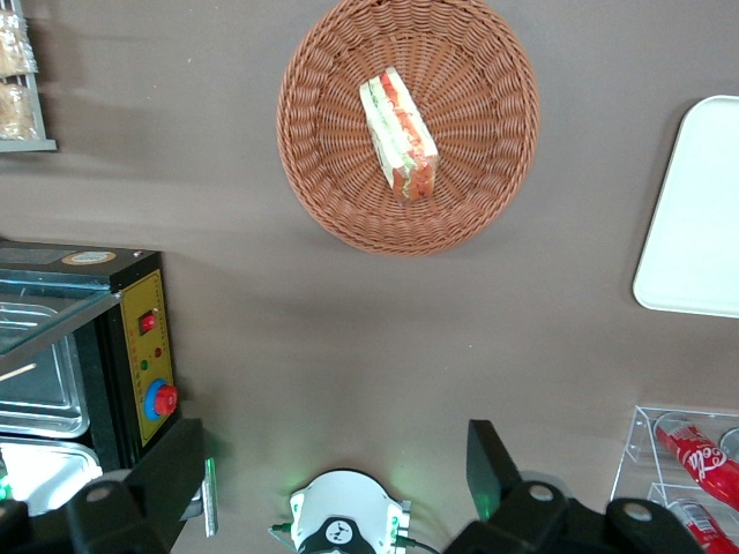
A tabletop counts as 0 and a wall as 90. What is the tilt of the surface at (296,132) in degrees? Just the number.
62
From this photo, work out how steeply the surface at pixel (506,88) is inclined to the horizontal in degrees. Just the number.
59
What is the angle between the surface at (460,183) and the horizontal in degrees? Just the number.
8
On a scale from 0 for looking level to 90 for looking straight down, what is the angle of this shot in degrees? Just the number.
70
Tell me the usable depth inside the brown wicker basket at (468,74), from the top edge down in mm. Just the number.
43
